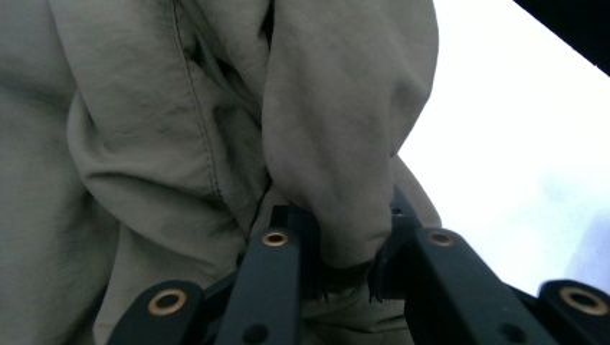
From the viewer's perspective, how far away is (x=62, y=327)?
0.075 metres

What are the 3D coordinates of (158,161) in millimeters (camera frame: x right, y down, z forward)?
(-34, -3, 73)

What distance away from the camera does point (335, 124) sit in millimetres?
64

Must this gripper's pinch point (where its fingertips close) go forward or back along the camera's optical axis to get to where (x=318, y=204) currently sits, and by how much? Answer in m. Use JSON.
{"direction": "back", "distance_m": 0.038}

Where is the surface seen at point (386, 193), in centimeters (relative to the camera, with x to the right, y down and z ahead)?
(1.9, 0.5, 7.3)

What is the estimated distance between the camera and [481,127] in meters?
0.211

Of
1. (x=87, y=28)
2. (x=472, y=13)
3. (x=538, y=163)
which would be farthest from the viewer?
(x=472, y=13)

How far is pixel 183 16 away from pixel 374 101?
5.1 cm

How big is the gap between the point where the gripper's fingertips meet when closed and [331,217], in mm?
39

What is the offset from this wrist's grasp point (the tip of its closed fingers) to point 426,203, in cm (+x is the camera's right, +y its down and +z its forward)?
(4.0, 0.5, 1.3)

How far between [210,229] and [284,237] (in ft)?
0.066

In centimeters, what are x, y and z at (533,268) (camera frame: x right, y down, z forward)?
(12.5, 5.3, 17.0)

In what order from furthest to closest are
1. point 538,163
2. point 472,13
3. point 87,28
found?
1. point 472,13
2. point 538,163
3. point 87,28

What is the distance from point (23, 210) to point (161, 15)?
6.0 centimetres

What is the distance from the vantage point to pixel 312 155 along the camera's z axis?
7.1 cm

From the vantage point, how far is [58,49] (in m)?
0.082

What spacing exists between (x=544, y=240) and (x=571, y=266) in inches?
0.75

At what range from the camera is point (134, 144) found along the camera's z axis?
7.4 centimetres

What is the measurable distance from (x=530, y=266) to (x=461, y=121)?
0.316 feet

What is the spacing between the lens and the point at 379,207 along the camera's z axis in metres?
0.073

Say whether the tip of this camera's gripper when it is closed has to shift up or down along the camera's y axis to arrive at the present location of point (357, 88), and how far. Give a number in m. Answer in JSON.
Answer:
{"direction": "up", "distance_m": 0.024}

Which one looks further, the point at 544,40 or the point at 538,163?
the point at 544,40

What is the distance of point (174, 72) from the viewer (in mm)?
73

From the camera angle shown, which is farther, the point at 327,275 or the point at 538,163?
the point at 538,163

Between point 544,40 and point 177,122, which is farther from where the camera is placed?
point 544,40

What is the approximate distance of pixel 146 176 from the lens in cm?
7.2

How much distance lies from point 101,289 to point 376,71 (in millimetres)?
88
